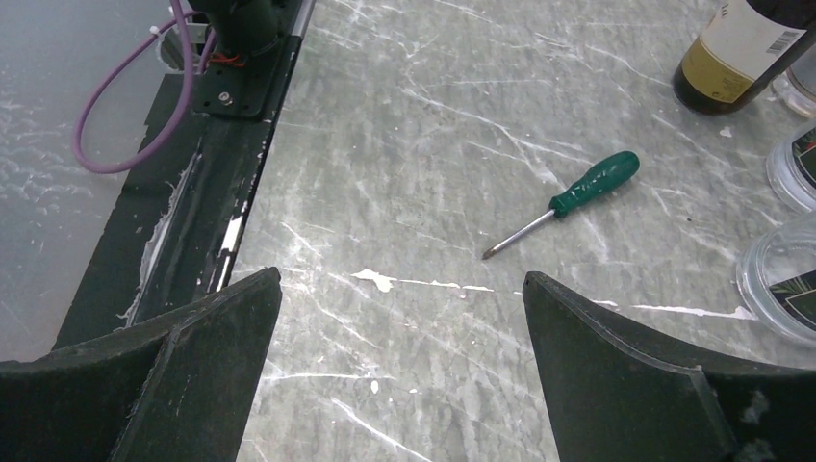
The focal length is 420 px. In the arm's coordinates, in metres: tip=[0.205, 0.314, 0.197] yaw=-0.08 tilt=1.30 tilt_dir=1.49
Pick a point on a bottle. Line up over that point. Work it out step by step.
Bottle: pixel (757, 34)
Going straight down, the gripper lands at: (411, 354)
Offset right in the picture ≈ 0.273 m
Offset up in the picture ≈ 0.228 m
Picture right, in the arm's axes = (cos(yaw), sin(yaw)) = (cos(-0.08), sin(-0.08)) = (0.997, -0.080)
Picture up, in the arm's axes = (-sin(yaw), cos(yaw)) = (0.080, 0.997)
Move = offset right × picture right + offset up × picture up = 0.273 × (0.997, -0.080) + 0.228 × (0.080, 0.997) = (0.290, 0.205) m
Goal = tip + move = (0.205, 0.314) + (0.290, 0.205) = (0.495, 0.519) m
Length of the move = √(0.290² + 0.205²) = 0.355 m
Lined up before the move (within 0.02 m)? 0.355 ≥ 0.02, so no
